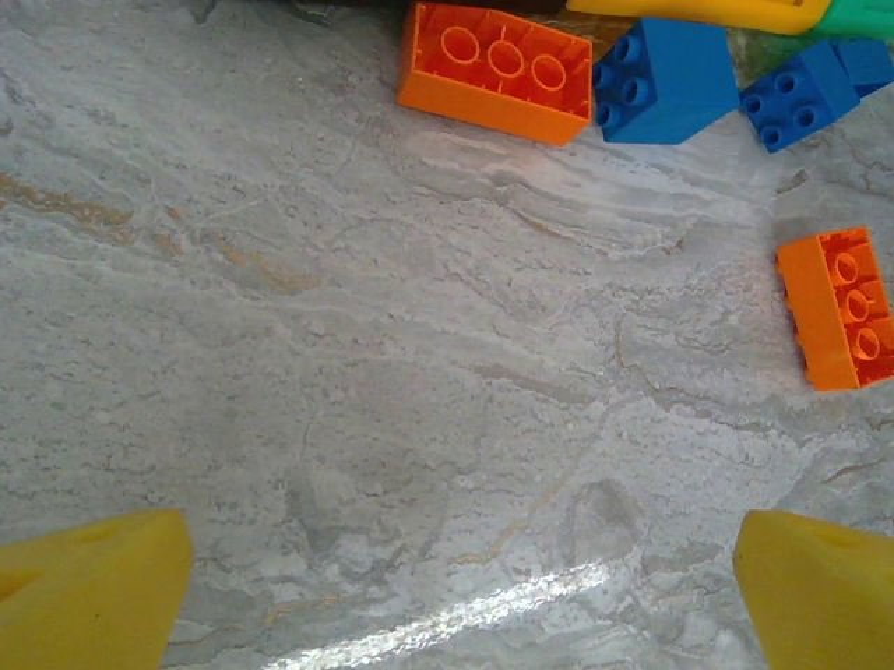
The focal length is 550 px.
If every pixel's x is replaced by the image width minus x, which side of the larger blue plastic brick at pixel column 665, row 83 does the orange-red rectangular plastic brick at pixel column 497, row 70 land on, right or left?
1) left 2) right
2) right
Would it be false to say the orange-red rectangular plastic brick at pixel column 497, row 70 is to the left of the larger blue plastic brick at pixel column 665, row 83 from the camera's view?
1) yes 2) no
2) no
